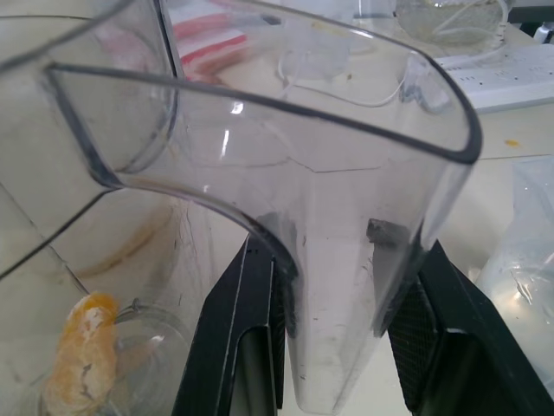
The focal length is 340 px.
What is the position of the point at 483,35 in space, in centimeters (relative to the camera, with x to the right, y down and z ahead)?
(27.7, -23.0, 45.2)

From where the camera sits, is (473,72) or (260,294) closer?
(260,294)

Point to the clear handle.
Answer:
[346,217]

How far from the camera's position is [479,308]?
0.207ft

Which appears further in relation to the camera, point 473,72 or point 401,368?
point 473,72

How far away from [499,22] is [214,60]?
0.37 m

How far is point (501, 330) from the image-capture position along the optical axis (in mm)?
60

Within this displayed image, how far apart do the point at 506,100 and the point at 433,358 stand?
1.294 ft

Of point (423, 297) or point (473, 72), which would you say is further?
point (473, 72)

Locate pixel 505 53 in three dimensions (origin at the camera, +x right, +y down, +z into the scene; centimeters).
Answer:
(28.1, -18.8, 41.4)

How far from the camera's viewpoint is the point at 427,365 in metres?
0.06

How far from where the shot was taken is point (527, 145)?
31.4 cm

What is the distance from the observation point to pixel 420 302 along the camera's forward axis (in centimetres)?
6.4

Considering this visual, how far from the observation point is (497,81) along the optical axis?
1.192 feet

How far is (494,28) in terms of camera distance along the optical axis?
17.57 inches

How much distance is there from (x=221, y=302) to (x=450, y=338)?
0.04 m

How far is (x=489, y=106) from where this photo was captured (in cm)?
35.3

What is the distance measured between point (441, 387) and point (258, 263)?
4.0 centimetres
